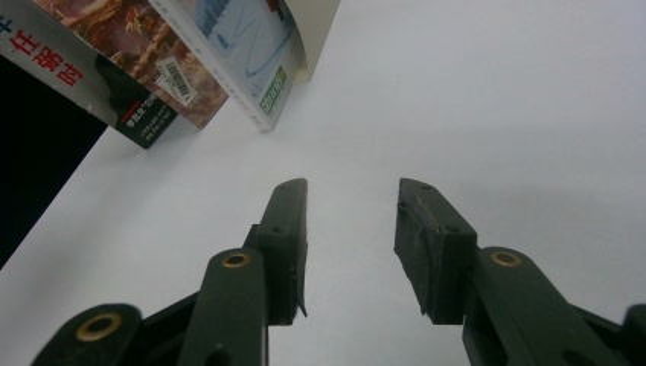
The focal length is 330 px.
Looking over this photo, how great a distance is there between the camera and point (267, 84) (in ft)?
0.907

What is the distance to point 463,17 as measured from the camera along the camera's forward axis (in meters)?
0.252

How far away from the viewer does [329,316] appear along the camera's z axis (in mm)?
177

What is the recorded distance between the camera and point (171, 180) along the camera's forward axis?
324 mm

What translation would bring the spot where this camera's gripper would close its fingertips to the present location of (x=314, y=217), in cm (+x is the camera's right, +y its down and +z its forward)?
(-1.4, 1.6, 10.5)

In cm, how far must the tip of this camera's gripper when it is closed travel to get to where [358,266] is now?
8.3

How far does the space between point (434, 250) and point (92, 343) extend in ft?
0.216

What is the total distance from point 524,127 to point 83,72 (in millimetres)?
395

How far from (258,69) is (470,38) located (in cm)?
16.1

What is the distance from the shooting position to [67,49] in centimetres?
32.1

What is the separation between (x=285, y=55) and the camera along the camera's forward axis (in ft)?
0.963

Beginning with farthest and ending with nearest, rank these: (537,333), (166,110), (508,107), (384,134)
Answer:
(166,110) → (384,134) → (508,107) → (537,333)

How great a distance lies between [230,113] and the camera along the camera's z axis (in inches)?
13.29

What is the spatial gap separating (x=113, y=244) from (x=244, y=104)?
18.8cm

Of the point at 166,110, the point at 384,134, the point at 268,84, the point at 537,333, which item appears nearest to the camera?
the point at 537,333

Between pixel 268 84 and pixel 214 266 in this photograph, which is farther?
pixel 268 84

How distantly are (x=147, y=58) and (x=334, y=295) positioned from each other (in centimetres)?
28.1

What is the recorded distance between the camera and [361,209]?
20.4 centimetres

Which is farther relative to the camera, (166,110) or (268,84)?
(166,110)

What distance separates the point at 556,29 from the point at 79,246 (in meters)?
0.450

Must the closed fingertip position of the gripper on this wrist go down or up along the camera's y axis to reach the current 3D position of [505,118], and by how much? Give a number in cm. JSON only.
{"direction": "up", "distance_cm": 4.4}

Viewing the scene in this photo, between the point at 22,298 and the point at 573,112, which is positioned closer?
the point at 573,112

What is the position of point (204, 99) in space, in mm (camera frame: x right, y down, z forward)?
(-124, -88, 348)

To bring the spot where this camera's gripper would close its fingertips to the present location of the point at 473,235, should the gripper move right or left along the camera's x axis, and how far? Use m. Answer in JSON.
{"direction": "right", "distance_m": 0.023}

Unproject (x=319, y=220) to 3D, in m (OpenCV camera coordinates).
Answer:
(-0.002, 0.024, 0.214)

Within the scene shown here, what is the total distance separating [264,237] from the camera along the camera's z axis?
0.073 meters

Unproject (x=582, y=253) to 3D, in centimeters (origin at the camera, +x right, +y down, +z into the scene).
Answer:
(11.1, 3.0, 14.0)
